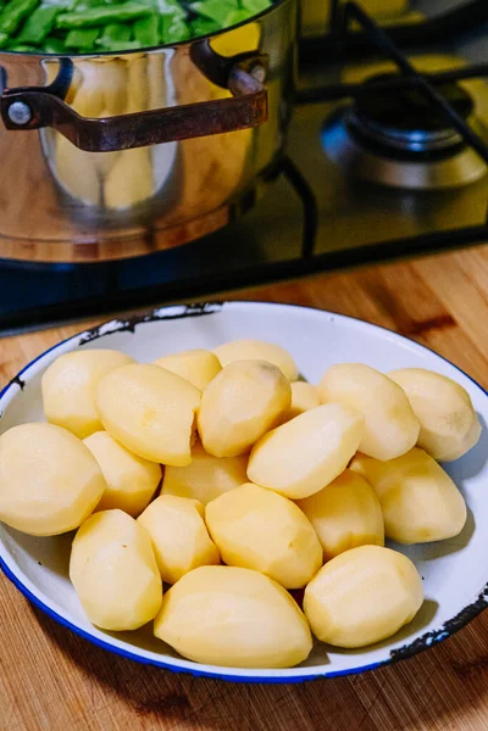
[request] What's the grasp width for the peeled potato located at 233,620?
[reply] roughly 4.2 cm
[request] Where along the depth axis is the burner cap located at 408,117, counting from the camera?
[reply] roughly 92.3 cm
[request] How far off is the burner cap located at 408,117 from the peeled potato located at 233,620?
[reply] roughly 48.3 cm
